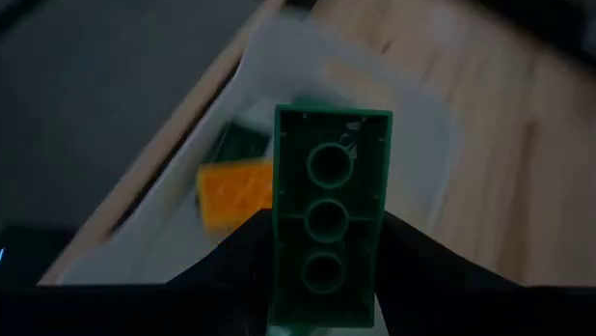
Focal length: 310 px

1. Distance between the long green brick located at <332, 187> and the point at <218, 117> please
approximately 4.9 inches
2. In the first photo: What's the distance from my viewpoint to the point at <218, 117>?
approximately 7.6 inches
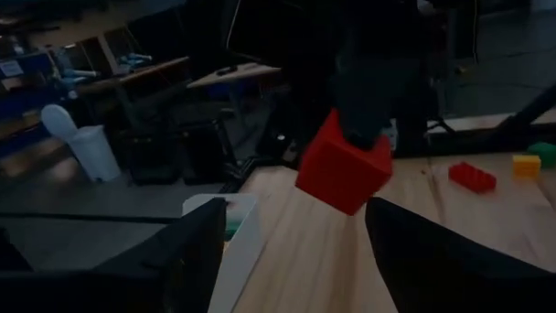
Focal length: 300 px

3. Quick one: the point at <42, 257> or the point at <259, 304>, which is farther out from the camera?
the point at <42, 257>
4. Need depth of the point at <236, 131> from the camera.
approximately 138.1 inches
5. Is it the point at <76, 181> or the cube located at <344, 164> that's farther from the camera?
the point at <76, 181>
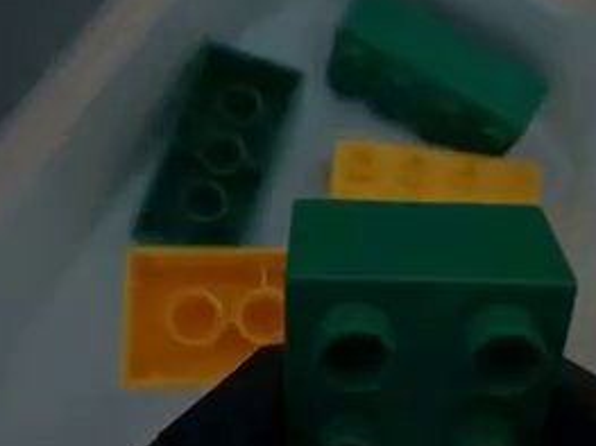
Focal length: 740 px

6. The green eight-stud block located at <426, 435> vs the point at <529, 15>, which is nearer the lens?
the green eight-stud block located at <426, 435>
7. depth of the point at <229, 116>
approximately 8.6 inches
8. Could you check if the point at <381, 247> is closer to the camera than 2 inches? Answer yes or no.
no
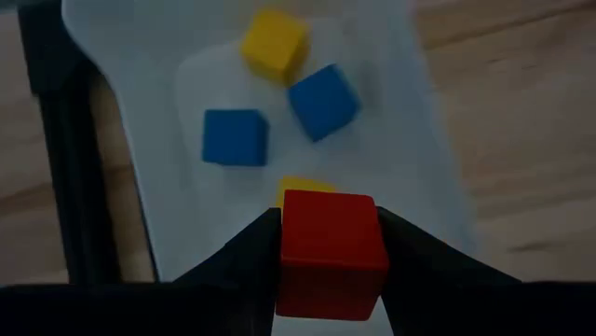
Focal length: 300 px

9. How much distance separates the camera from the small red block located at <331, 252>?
approximately 3.2 inches
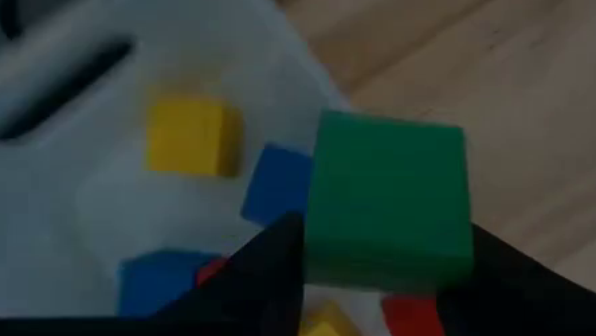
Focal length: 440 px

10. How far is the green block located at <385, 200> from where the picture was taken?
approximately 3.1 inches
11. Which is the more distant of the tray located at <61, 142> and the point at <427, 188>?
the tray located at <61, 142>
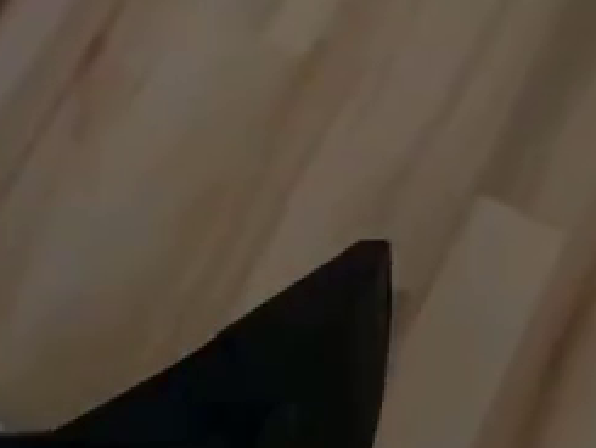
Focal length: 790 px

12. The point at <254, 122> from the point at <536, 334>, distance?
approximately 6.0 inches
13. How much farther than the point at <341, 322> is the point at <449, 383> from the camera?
approximately 9.3 inches
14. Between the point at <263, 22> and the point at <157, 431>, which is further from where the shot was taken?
the point at <263, 22>
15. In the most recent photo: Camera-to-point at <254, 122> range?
approximately 14.0 inches
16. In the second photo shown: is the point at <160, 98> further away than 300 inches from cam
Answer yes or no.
no
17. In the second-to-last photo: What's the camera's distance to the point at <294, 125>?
approximately 7.9 inches
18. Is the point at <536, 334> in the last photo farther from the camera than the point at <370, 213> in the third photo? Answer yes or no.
yes
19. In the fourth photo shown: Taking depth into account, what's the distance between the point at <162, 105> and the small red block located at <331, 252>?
approximately 6.9 inches
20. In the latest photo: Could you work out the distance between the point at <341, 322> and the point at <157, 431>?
approximately 1.0 inches
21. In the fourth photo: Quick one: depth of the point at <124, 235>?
approximately 8.2 inches
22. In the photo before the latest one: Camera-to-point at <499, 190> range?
approximately 7.4 inches
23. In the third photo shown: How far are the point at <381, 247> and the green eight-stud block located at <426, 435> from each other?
approximately 0.9 inches
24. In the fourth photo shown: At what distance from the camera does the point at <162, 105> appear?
approximately 8.1 inches
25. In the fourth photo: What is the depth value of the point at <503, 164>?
approximately 7.5 inches
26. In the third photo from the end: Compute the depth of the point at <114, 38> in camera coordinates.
approximately 6.0 inches
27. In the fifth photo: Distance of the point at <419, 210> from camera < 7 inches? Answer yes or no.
yes
